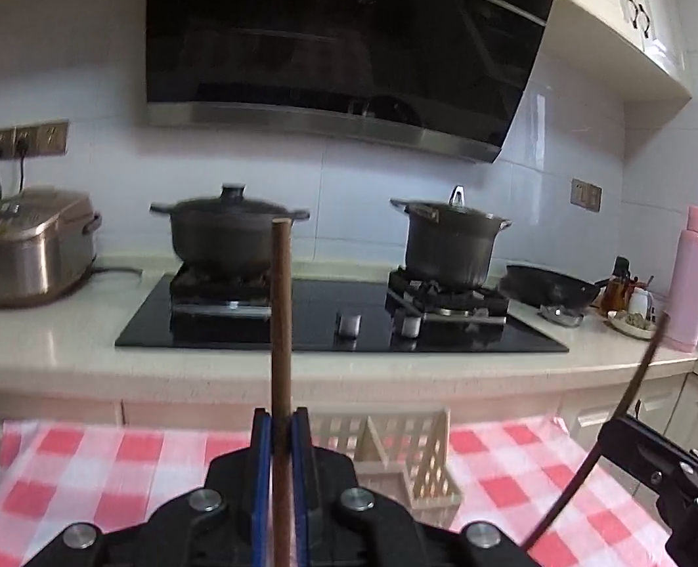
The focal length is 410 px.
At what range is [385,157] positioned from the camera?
1.073m

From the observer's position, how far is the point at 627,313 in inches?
38.98

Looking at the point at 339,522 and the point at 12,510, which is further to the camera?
the point at 12,510

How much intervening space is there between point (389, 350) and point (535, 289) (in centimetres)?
64.5

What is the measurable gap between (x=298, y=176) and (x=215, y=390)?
696 millimetres

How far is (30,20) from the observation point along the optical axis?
0.688 metres

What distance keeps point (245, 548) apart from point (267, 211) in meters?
0.652

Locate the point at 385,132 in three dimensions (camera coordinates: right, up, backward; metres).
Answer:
(0.099, 0.374, -0.963)

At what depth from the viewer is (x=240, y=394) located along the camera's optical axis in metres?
0.473

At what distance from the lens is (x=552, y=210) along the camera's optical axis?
1266 mm

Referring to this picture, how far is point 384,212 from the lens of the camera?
3.647ft

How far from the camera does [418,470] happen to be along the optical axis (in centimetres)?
33.9

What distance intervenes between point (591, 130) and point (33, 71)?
1.805 meters

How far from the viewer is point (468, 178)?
1.155 metres

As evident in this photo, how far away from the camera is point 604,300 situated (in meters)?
1.085

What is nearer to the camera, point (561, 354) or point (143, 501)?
point (143, 501)

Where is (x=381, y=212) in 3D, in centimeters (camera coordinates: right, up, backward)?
(9.3, 19.6, -110.9)

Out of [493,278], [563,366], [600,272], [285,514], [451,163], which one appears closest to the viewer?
[285,514]

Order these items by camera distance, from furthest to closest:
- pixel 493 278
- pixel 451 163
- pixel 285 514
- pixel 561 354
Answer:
pixel 493 278
pixel 451 163
pixel 561 354
pixel 285 514

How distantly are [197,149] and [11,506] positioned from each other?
887mm

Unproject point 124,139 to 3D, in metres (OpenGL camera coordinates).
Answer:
(-0.552, 0.385, -0.874)

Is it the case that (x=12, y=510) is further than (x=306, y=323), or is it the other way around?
(x=306, y=323)

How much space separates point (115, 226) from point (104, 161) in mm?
178
